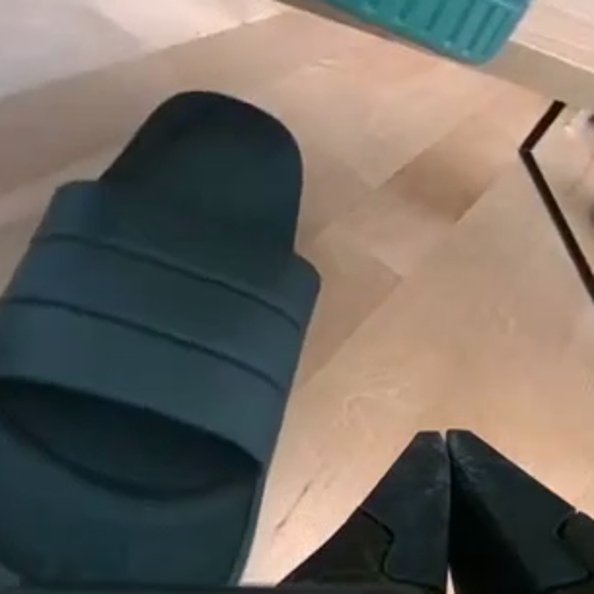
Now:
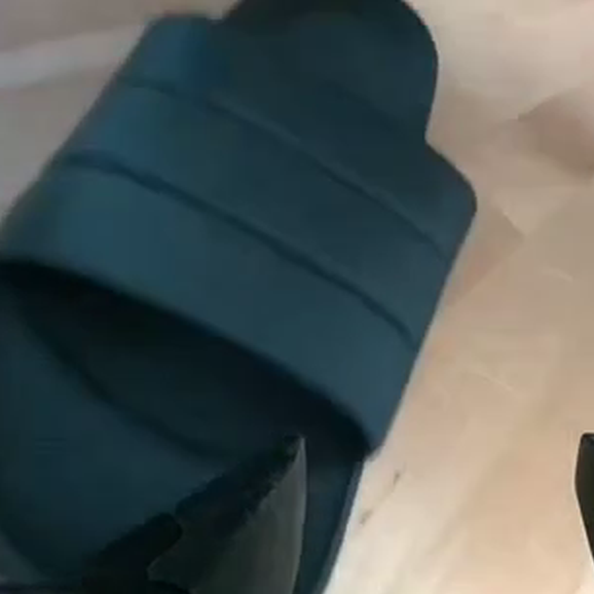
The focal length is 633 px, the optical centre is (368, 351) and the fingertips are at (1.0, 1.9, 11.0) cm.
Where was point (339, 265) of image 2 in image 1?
[216, 343]
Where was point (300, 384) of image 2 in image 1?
[204, 432]
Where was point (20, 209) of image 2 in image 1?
out of view
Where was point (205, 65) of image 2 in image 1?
[100, 216]
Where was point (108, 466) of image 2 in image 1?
[67, 512]
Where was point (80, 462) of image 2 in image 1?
[47, 511]
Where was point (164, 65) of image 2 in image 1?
[69, 221]
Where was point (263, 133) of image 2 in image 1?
[148, 259]
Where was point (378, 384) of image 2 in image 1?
[259, 423]
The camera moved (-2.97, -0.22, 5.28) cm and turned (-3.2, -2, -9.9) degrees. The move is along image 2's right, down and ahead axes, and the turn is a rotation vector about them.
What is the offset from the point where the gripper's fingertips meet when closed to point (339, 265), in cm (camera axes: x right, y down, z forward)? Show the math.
In image 1: (216, 343)
Lens distortion: small
With the camera's turn undone = (216, 343) rotated by (3.2, 2, 9.9) degrees = (245, 284)
Disparity in x = 245 - 339 = -94 px
Pixels from centre = 245 - 368 = -123 px
Depth = (focal length * move right - pixels from centre * move ahead) / disparity = (633 * (-2.97) - (-123) * 5.28) / (-94) = (-1880.01 - (-649.44)) / (-94) = -1230.57 / (-94) = 13.1 cm
Right of the camera = (x - centre x) * depth / focal length = (339 - 368) * 13.1 / 633 = -0.6 cm
Down from the camera = (y - centre y) * depth / focal length = (265 - 351) * 13.1 / 633 = -1.8 cm
From the fingertips = (right, down, depth) - fingertips = (-0.6, -1.8, 13.1) - (1.0, 1.9, 11.0) = (-1.6, -3.7, 2.1) cm
Between the fingers? no
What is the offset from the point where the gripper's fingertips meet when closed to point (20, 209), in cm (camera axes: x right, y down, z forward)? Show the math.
In image 1: out of view, so can't triangulate
Estimated depth: about 12.2 cm
Right of the camera = (x - centre x) * depth / focal length = (20 - 368) * 12.2 / 633 = -6.7 cm
Down from the camera = (y - centre y) * depth / focal length = (209 - 351) * 12.2 / 633 = -2.7 cm
From the fingertips = (right, down, depth) - fingertips = (-6.7, -2.7, 12.2) - (1.0, 1.9, 11.0) = (-7.7, -4.6, 1.2) cm
Between the fingers? no
